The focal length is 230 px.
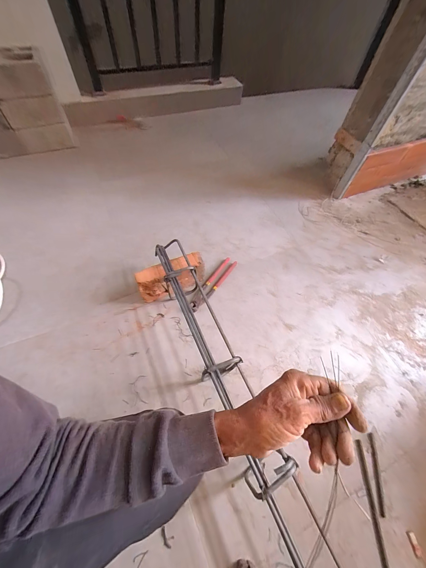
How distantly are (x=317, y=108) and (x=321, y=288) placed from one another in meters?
1.162

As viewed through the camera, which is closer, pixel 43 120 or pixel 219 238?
pixel 219 238

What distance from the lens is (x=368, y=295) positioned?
719mm

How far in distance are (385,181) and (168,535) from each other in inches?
54.08

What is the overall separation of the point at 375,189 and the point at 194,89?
113.6 cm

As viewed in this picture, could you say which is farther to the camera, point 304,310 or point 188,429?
point 304,310

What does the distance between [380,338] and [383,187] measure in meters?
0.727

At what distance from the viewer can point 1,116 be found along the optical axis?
867mm

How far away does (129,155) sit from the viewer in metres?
1.155

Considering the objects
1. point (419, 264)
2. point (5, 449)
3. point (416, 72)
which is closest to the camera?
point (5, 449)

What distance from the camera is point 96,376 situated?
0.564 meters

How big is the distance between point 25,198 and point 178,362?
0.949 m

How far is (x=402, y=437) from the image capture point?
522 mm

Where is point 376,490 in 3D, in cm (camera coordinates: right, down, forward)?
(33.2, 41.9, 46.5)

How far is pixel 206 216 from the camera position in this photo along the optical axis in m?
0.899

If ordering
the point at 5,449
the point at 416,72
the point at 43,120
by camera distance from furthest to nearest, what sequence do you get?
the point at 43,120, the point at 416,72, the point at 5,449

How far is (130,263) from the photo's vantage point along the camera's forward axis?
734mm

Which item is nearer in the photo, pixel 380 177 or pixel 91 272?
pixel 91 272

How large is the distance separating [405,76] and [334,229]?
0.436m

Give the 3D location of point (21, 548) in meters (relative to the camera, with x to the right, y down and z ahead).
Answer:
(-0.204, 0.283, 0.244)

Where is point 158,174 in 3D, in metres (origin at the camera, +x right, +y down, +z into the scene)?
(-0.255, -0.517, 1.081)

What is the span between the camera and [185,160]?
1.053 metres

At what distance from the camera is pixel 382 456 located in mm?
500
